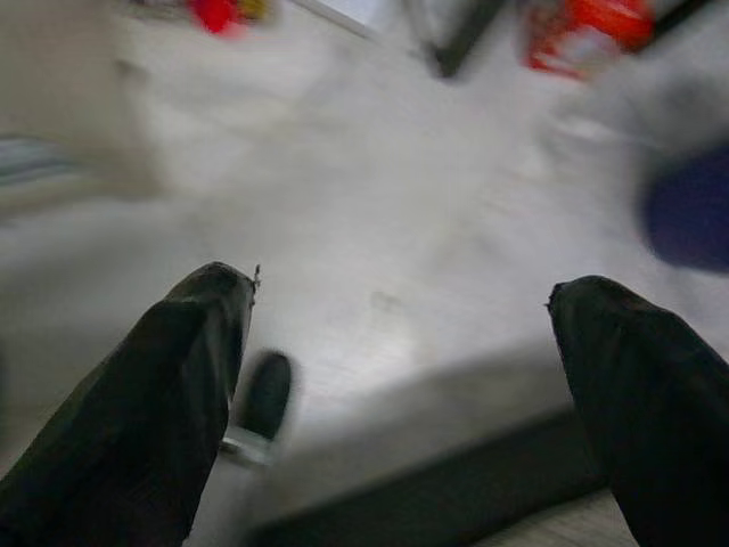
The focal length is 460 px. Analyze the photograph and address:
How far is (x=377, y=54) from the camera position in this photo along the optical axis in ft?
2.184

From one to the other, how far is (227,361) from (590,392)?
0.067m

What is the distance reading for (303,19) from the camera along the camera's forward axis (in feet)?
2.105

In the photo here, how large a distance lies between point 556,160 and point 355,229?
14.81 inches

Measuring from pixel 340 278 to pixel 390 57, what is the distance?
32.9 cm

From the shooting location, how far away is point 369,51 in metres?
0.663

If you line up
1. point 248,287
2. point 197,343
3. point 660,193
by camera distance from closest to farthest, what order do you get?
point 197,343 < point 248,287 < point 660,193

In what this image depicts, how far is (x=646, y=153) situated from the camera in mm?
822

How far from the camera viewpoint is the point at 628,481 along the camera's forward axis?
7.4cm

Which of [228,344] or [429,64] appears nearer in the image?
[228,344]

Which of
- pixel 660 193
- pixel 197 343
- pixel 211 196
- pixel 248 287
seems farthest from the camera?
pixel 660 193

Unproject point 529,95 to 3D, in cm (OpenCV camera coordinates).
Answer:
(26.8, -28.5, 75.0)

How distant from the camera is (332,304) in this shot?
0.645 metres

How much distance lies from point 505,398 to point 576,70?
55.9 cm

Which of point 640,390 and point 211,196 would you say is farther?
point 211,196

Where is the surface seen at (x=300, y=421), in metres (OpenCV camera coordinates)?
(-0.088, 0.206, 0.630)

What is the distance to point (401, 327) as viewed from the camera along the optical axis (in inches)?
26.02

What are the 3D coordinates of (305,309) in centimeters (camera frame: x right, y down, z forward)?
(-8.1, 5.5, 63.8)

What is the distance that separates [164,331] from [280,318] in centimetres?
57.3

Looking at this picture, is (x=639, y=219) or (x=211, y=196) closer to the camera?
(x=211, y=196)

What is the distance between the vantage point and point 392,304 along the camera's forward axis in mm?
659

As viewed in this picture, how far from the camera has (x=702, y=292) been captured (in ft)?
2.763

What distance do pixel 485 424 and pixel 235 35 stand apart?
26.20 inches
